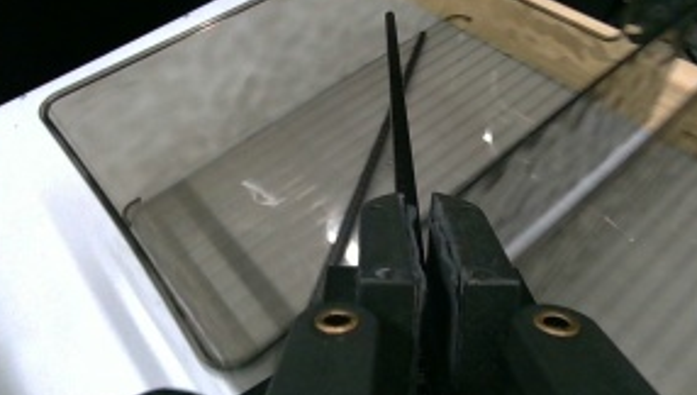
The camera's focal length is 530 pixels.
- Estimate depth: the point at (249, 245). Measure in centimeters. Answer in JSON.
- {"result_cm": 26.4}
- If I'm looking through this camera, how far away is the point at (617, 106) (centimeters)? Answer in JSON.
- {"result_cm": 23.3}
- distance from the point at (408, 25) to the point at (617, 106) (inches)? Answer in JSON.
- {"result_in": 6.1}
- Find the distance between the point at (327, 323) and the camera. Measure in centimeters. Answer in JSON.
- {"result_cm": 7.1}
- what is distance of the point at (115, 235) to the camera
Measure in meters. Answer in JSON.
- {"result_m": 0.278}
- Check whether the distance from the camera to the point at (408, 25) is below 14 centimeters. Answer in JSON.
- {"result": false}
